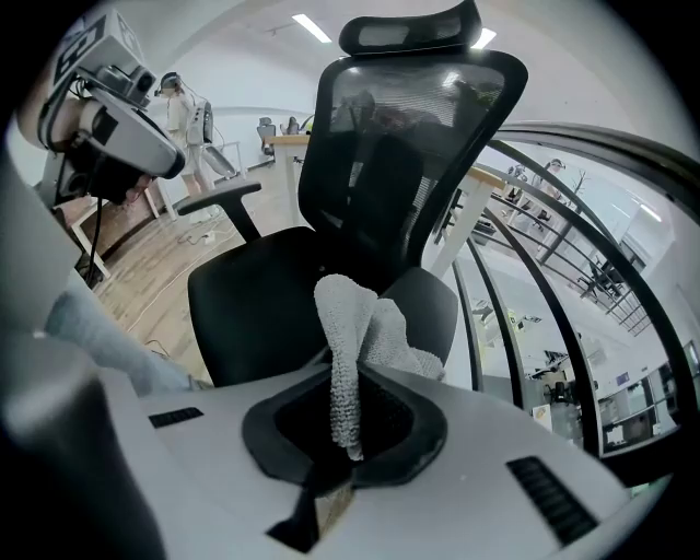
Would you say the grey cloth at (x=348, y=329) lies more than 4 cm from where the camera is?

Yes

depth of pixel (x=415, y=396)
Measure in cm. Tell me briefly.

That's 6.1 cm.

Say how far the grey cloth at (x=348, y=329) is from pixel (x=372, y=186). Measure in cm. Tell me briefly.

Estimated: 34.8 cm.

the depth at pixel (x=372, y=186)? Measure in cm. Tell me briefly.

34.0 cm from the camera.

